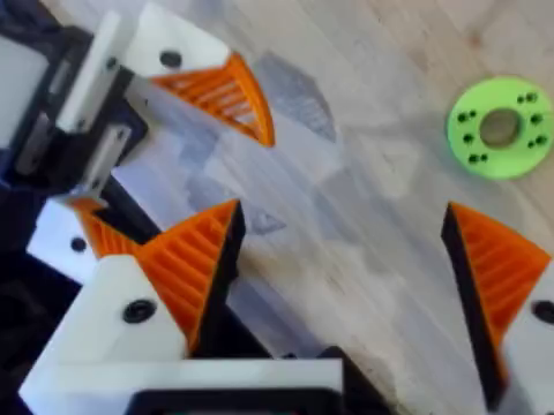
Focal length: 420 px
> need width of the lime-green disc at pixel (506,92)
a: 18.1 centimetres
b: 8.8 centimetres
c: 4.3 centimetres
b
> What depth would a depth sensor at the camera report for the lime-green disc at pixel (506,92)?
a: 51.3 centimetres
b: 35.6 centimetres
b
